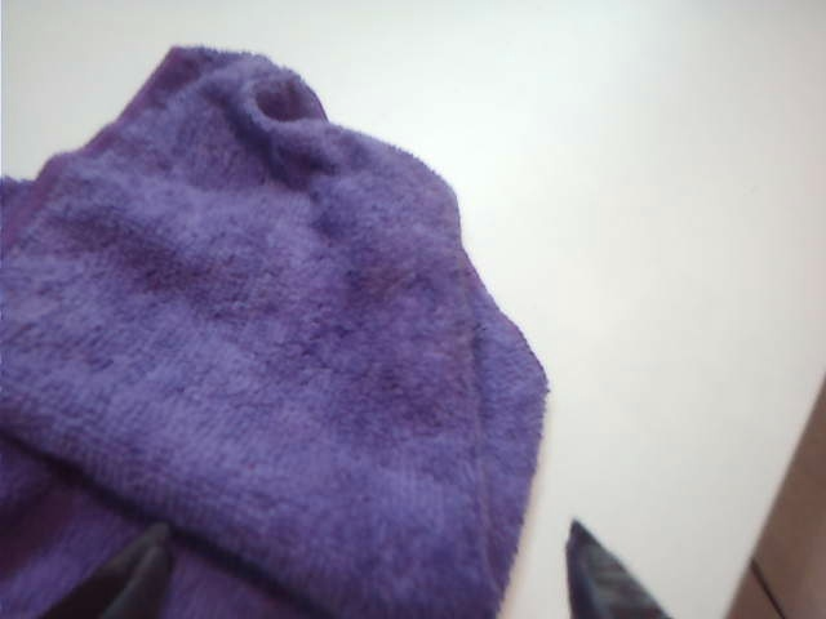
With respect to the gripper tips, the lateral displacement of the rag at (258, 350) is 4 centimeters to the left.
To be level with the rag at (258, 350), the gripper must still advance 7 centimeters.
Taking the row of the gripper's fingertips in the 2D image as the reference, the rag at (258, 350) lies above it.
